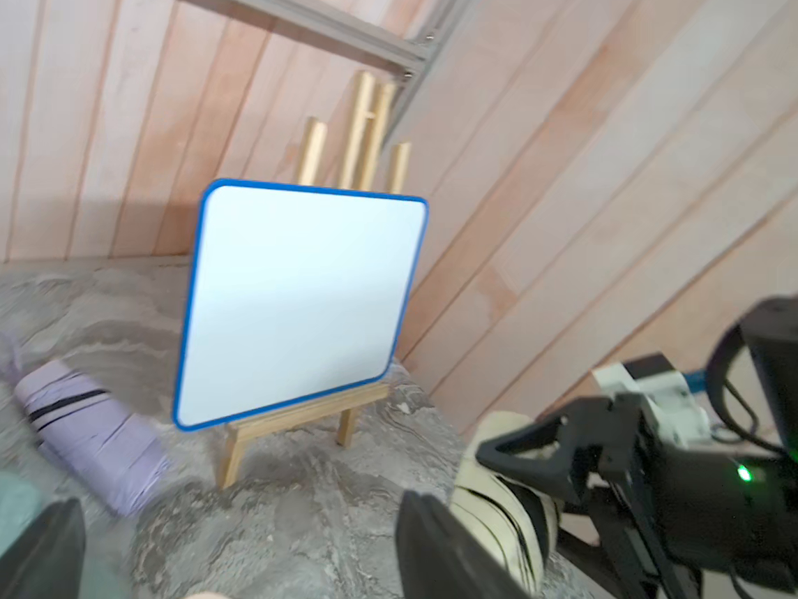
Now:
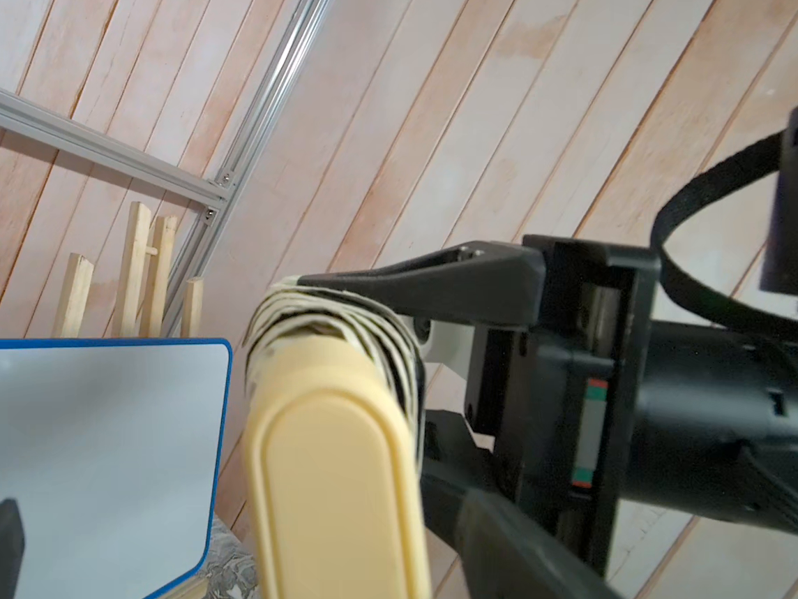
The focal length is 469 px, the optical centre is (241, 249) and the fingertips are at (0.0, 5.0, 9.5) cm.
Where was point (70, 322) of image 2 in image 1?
[306, 174]
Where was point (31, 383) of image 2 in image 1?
[289, 218]
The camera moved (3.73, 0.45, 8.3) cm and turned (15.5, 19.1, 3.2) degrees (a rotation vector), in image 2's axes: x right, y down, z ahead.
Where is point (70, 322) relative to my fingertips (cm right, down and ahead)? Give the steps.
Same point in image 1: (306, 174)
Lens distortion: small
Without the rotation = (306, 174) rotated by (-15.5, -19.1, -3.2) degrees = (147, 304)
Disparity in x = 147 - 70 = 77 px
Pixels from centre = 147 - 241 = -94 px
Depth = (focal length × move right - pixels from centre × move ahead) / disparity = (469 × 3.73 - (-94) × 8.3) / 77 = (1749.37 - (-780.2)) / 77 = 2529.57 / 77 = 32.9 cm
Right of the camera ≈ -12.0 cm
Down from the camera ≈ 4.8 cm
From the fingertips = (right, down, depth) - fingertips = (-12.0, 4.8, 32.9) - (0.0, 5.0, 9.5) = (-12.0, -0.2, 23.4) cm
If I closed now, would that point be between the fingertips? no
